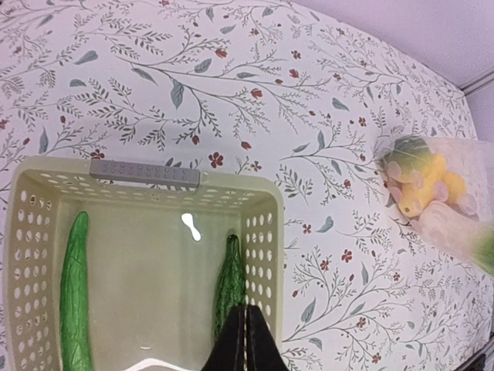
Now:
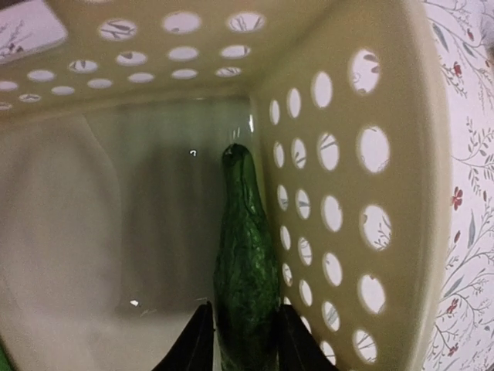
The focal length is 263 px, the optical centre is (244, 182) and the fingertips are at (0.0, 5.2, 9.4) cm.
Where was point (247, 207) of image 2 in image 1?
[234, 258]
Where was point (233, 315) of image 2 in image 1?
[223, 298]
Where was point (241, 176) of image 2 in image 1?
[233, 246]
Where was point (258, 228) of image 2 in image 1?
[237, 265]
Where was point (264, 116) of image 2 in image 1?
[244, 223]
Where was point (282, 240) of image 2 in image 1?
[246, 270]
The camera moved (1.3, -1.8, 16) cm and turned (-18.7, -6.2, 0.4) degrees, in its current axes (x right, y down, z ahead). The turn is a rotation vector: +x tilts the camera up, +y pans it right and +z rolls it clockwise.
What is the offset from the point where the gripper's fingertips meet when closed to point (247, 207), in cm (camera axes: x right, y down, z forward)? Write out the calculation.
Same point in image 1: (234, 258)
Lens distortion: too large to triangulate
Depth ≈ 8.6 cm
Right of the camera = (x - centre x) · depth / focal length = (247 - 244) · 8.6 / 263 = 0.1 cm
Down from the camera = (y - centre y) · depth / focal length = (207 - 182) · 8.6 / 263 = 0.8 cm
Offset = (right, down, depth) - fingertips = (0.1, 0.8, 8.6) - (0.0, 5.2, 9.4) = (0.1, -4.4, -0.8) cm
Between the fingers? no
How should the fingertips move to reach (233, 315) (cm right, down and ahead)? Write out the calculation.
Same point in image 1: (223, 298)
Lens distortion: noticeable, but triangulation still works here
Corrected for the turn = (223, 298) rotated by (18.7, 6.2, -0.4) degrees = (253, 205)
Parallax in y = 205 - 315 = -110 px
Pixels from centre = 205 - 182 = 23 px
Depth = (focal length · move down - pixels from centre · move ahead) / parallax = (263 · (-1.8) - 23 · 16) / (-110) = (-473.4 - 368) / (-110) = -841.4 / (-110) = 7.6 cm
Right of the camera ≈ -0.3 cm
Down from the camera ≈ 4.2 cm
Offset = (right, down, depth) - fingertips = (-0.3, 4.2, 7.6) - (0.0, 5.2, 9.4) = (-0.3, -1.0, -1.8) cm
Between the fingers? maybe
